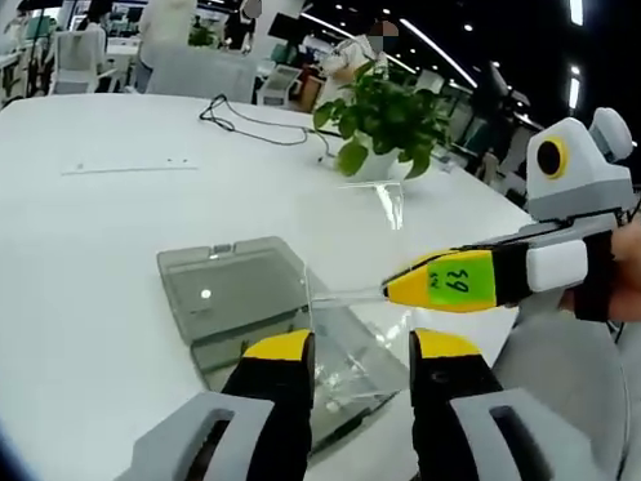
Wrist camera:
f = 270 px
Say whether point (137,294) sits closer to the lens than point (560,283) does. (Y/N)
N
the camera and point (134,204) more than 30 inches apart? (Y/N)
N
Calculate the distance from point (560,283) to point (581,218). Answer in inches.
2.3 inches
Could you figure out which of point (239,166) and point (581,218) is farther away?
Point (239,166)
